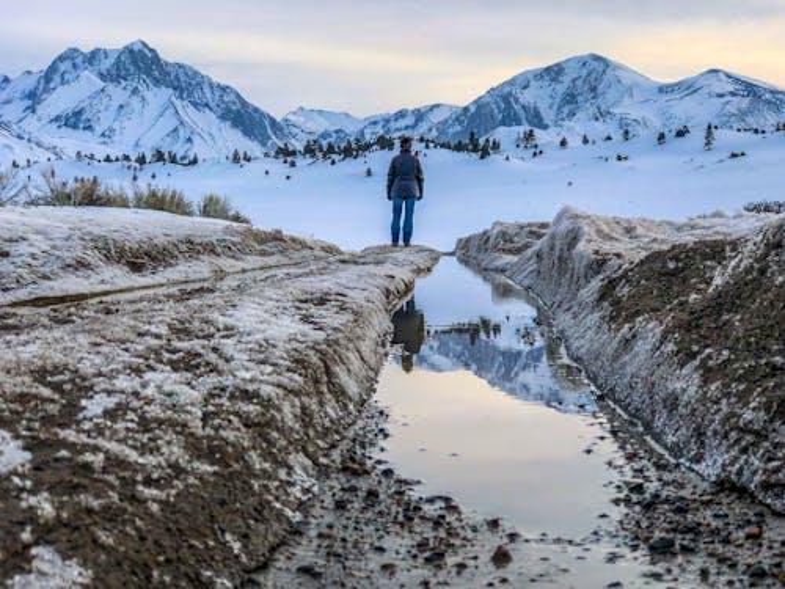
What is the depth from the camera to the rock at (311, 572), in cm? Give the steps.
Edges: (297, 566), (322, 575)
Real size across the line of sight ≈ 15.1 cm
Apparent size = √((322 - 297)² + (575 - 566)²) = 27 px
Focal length ≈ 820 px
Depth = focal length · real size / apparent size = 820 · 15.1 / 27 = 458.6 cm
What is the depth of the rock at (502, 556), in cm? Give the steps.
Edges: (493, 564), (508, 549)
Real size across the line of sight ≈ 12.9 cm
Apparent size = √((508 - 493)² + (564 - 549)²) = 21 px
Depth = focal length · real size / apparent size = 820 · 12.9 / 21 = 503.7 cm
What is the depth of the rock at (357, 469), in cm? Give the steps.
Edges: (341, 466), (370, 472)
Real size across the line of sight ≈ 22.8 cm
Apparent size = √((370 - 341)² + (472 - 466)²) = 30 px
Depth = focal length · real size / apparent size = 820 · 22.8 / 30 = 623.2 cm
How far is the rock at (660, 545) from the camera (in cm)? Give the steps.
Edges: (647, 545), (676, 545)
Real size across the line of sight ≈ 17.0 cm
Apparent size = 676 - 647 = 29 px
Depth = focal length · real size / apparent size = 820 · 17.0 / 29 = 480.7 cm
